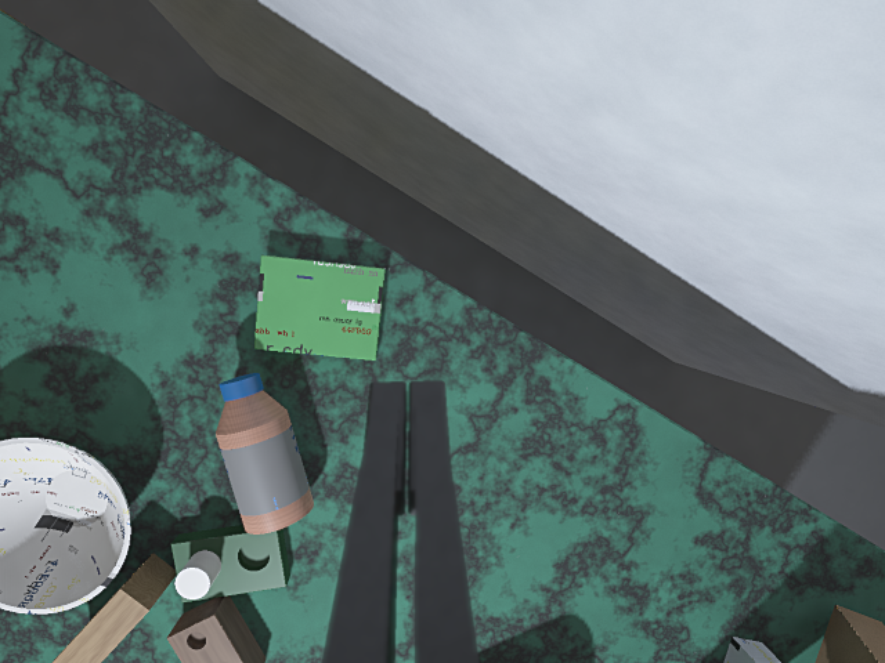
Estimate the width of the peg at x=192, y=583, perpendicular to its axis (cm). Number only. 2.6
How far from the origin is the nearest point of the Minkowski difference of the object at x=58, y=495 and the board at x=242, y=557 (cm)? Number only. 3.5
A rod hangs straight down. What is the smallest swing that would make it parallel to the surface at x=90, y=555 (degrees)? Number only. 41
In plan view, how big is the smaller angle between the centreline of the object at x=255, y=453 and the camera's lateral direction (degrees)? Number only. 76
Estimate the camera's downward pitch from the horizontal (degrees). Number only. 83
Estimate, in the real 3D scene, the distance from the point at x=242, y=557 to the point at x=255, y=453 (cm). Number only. 11.7
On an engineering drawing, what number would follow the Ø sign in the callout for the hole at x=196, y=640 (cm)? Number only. 1.5
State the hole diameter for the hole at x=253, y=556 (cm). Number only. 2.6
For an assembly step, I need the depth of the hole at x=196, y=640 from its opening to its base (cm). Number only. 0.6
